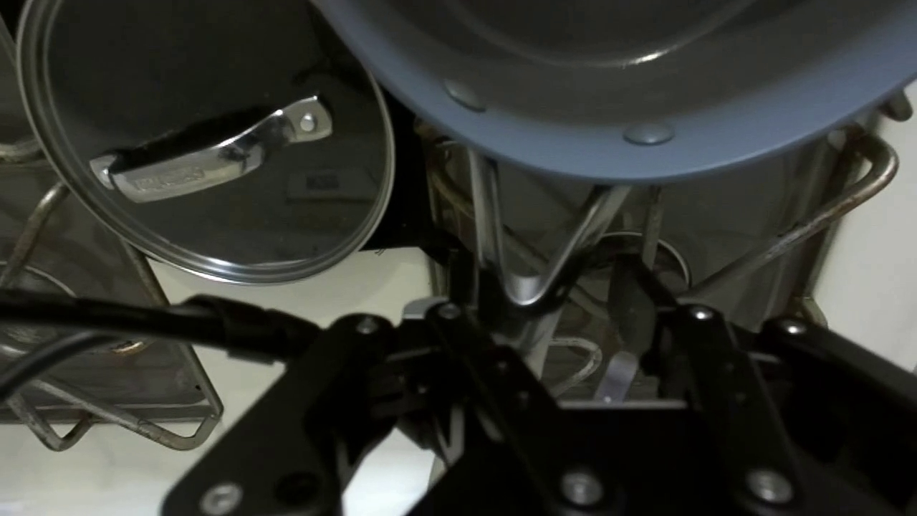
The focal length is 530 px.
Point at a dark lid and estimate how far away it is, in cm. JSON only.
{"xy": [215, 229], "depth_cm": 28.7}
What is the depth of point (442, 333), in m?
0.125
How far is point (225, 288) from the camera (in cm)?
32.6
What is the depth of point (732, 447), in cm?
8.2
